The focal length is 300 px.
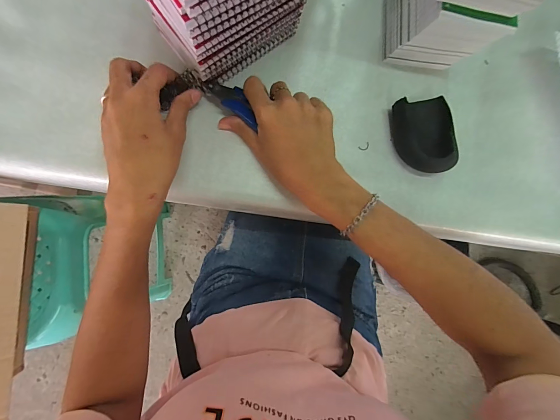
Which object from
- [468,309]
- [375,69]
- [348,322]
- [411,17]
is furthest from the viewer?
[348,322]

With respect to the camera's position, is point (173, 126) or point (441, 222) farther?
point (441, 222)

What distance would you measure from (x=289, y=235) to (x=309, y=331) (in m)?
0.20

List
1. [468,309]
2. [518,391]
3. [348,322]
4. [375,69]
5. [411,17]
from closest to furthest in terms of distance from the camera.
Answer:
[518,391] → [468,309] → [411,17] → [375,69] → [348,322]

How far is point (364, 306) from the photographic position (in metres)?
0.49

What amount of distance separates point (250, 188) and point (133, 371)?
21.7 centimetres

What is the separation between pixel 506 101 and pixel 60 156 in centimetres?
52.2

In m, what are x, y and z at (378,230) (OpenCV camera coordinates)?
(0.091, 0.019, 0.279)

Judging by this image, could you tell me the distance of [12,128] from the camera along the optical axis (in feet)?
1.01

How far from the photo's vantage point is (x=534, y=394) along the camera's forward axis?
8.42 inches

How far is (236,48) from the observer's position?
0.985 ft

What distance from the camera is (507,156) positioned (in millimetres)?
377

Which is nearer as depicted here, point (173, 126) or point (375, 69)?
point (173, 126)

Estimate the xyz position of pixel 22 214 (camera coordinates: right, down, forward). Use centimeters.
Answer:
(-28.9, 0.5, 33.9)

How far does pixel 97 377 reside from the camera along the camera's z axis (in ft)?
0.89

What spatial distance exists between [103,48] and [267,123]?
20.7 centimetres

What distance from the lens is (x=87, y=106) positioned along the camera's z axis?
32.3cm

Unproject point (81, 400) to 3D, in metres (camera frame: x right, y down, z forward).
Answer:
(-0.177, 0.169, 0.269)

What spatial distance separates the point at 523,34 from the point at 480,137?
15.3 centimetres

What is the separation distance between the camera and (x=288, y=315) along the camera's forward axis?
1.284ft

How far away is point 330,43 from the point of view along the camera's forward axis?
35.9 centimetres

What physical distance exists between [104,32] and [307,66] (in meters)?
0.23

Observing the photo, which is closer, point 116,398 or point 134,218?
point 134,218
